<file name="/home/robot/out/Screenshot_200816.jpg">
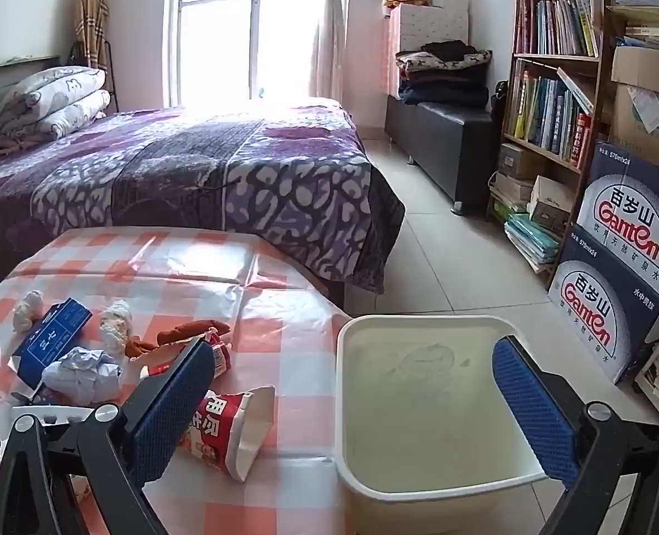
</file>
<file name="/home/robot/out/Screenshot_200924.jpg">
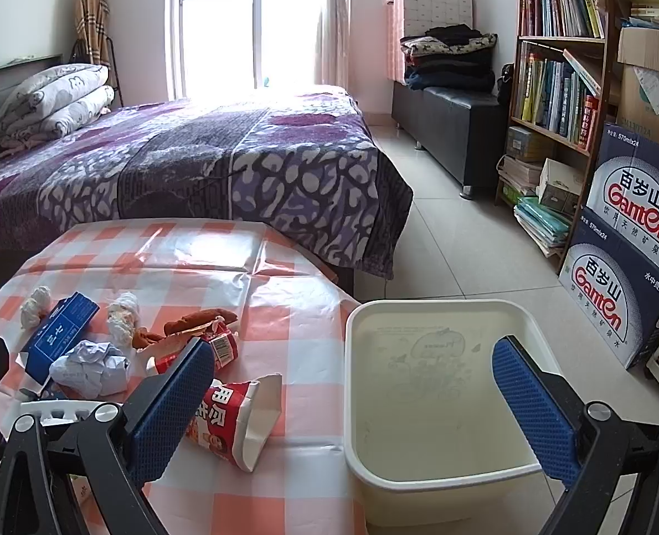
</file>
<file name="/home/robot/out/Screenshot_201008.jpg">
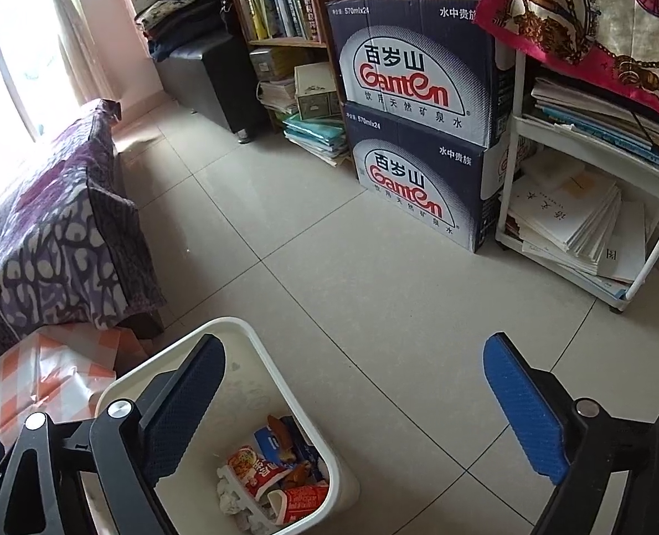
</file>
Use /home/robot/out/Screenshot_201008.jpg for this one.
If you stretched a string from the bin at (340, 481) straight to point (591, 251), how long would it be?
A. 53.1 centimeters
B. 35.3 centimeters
A

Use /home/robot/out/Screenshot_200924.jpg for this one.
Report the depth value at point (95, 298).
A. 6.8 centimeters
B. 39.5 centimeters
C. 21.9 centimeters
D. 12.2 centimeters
B

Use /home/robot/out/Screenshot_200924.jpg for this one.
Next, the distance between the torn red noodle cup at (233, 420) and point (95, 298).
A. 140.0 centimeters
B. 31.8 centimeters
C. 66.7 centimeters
B

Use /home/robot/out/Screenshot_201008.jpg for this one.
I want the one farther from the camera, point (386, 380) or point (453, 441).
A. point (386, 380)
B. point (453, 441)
A

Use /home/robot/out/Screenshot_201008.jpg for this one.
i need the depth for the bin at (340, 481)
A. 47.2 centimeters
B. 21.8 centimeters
B

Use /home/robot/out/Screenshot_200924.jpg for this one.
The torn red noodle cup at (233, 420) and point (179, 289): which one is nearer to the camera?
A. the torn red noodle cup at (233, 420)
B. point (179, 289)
A

